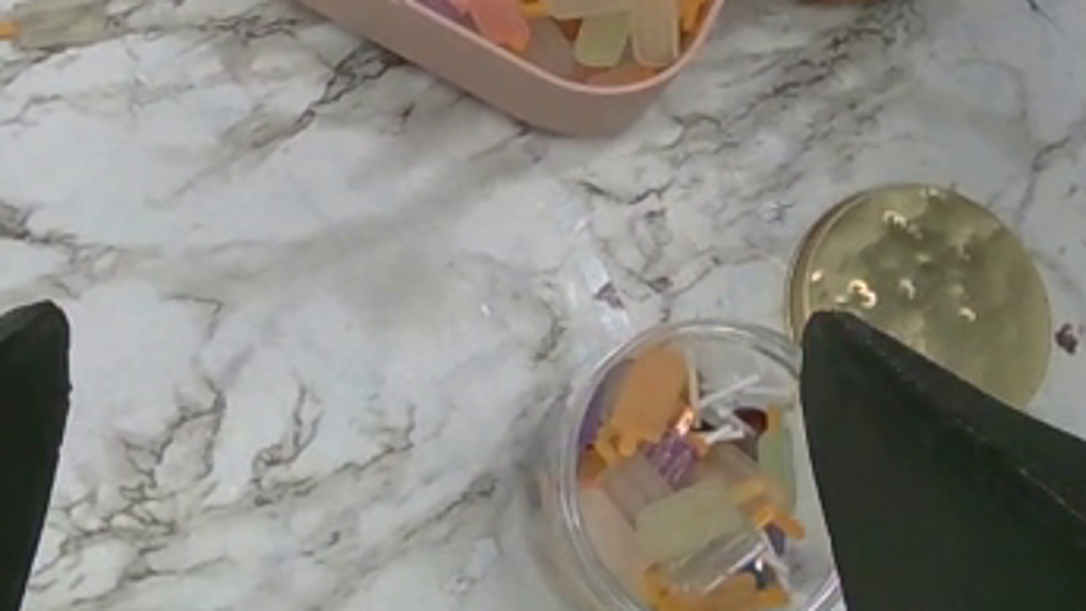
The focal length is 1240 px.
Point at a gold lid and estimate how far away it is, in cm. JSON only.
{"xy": [927, 291], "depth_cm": 38.8}
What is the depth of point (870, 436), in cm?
12.4
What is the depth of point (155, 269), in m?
0.368
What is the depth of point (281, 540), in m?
0.348
